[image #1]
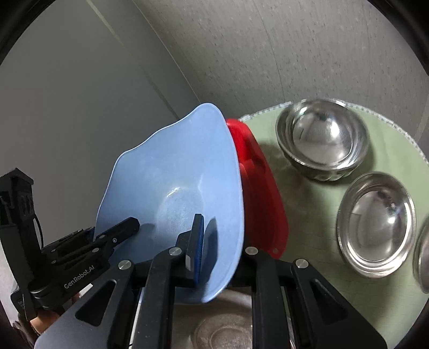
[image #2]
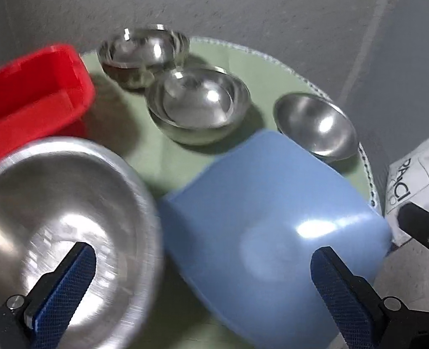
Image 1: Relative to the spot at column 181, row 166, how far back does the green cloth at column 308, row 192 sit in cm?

Approximately 3.2 centimetres.

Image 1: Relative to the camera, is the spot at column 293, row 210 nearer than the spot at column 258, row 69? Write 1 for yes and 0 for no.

1

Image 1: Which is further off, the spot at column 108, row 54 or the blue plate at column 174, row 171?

The spot at column 108, row 54 is further away.

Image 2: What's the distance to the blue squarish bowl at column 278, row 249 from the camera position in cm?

Approximately 25.6 centimetres.

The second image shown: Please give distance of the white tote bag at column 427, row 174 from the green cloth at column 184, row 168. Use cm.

Just about 80.0 centimetres.

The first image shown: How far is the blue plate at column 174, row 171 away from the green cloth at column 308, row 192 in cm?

The distance is about 19.7 centimetres.

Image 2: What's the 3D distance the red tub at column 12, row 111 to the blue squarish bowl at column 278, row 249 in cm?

49.0 centimetres or so.

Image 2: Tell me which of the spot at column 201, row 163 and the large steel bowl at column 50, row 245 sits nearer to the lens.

The large steel bowl at column 50, row 245 is closer.

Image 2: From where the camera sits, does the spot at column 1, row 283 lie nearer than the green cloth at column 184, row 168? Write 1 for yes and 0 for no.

1

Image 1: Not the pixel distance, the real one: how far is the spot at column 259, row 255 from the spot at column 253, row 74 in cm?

Around 106.1 centimetres, point to point.

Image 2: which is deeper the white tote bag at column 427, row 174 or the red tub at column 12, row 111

It would be the white tote bag.

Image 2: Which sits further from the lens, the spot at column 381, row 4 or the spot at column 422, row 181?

My answer is the spot at column 381, row 4.

